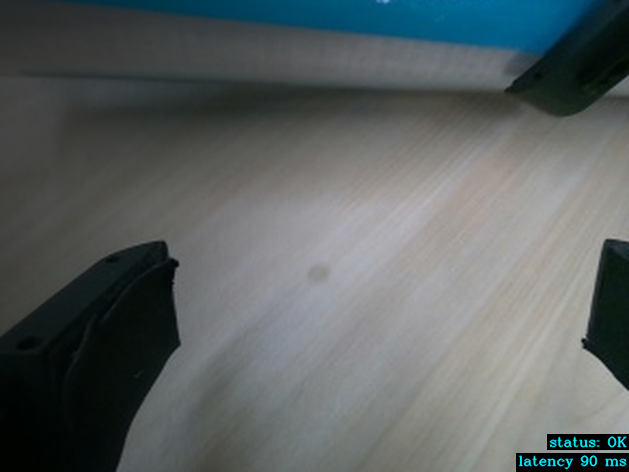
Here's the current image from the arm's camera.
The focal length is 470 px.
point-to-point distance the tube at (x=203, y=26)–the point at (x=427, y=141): 8.5 cm
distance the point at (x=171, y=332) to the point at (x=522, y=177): 12.9 cm
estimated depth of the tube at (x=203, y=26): 12.1 cm
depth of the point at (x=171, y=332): 9.1 cm
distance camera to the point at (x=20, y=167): 15.3 cm
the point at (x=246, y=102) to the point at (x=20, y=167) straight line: 7.6 cm
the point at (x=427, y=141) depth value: 16.6 cm
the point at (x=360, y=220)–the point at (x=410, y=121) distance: 4.6 cm
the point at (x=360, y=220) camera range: 15.1 cm
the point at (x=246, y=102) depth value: 16.9 cm
